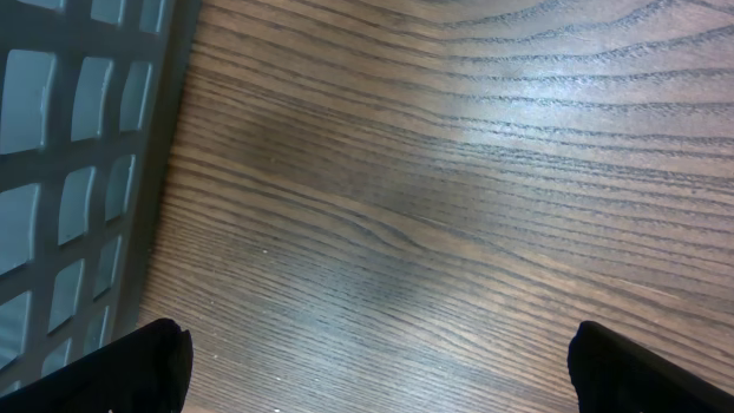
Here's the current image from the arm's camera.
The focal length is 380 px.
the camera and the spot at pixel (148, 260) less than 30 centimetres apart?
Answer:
Yes
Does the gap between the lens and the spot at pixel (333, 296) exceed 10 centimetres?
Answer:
Yes
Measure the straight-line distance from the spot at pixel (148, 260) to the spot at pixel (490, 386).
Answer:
Around 20.6 centimetres.
